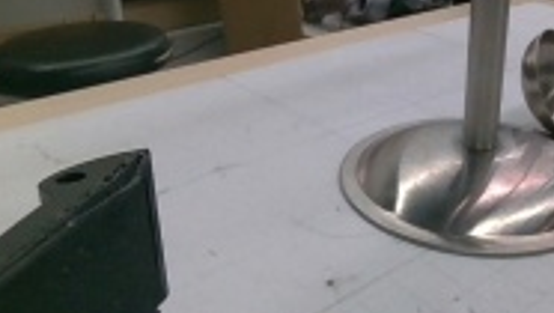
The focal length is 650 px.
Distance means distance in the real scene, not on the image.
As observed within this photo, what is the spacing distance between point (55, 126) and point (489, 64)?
0.275 m

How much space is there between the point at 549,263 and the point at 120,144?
25.9 cm

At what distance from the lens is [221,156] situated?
1.287 feet

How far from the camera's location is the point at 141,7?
2.552 m

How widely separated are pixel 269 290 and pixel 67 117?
0.777 feet

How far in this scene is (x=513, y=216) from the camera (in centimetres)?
30.1

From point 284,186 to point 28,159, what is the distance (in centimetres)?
14.9

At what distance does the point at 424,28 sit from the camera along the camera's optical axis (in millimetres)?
635

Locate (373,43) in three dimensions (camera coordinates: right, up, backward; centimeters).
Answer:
(9.1, 10.5, -59.4)

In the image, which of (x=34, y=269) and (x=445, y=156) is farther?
(x=445, y=156)

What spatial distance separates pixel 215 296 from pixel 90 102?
0.245 meters

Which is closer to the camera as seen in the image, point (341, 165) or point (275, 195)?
point (275, 195)

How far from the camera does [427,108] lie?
44.7 cm

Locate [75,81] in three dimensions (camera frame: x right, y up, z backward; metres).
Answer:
(-0.319, 0.123, -1.140)

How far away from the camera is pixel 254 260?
0.970ft

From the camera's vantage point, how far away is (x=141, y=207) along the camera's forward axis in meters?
0.089

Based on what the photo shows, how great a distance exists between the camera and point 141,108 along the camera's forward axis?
464mm

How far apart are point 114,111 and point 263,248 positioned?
19.8cm

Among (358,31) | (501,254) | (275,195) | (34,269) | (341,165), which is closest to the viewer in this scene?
(34,269)

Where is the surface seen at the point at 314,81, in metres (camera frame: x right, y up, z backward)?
(0.030, 0.057, -0.498)

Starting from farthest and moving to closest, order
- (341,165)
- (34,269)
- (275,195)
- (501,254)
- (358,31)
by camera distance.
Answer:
(358,31), (341,165), (275,195), (501,254), (34,269)

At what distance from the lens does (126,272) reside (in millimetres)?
85

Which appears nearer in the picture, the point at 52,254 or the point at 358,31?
the point at 52,254
